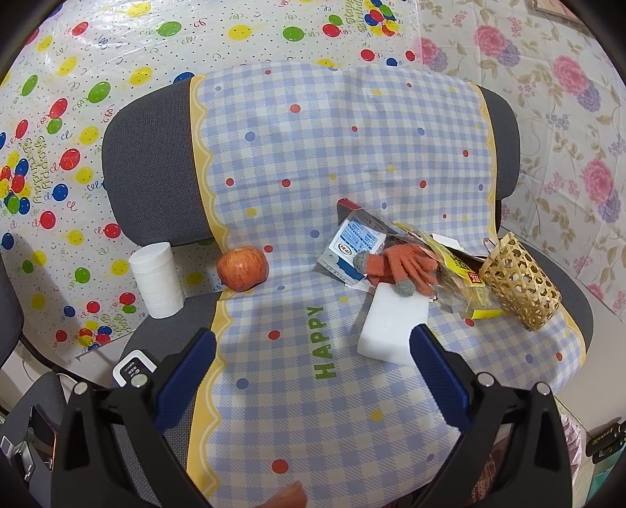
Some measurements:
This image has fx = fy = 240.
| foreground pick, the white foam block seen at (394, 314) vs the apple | the white foam block |
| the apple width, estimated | 3.1in |
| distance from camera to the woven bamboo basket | 9.7in |
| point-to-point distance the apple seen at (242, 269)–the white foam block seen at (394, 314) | 8.9in |
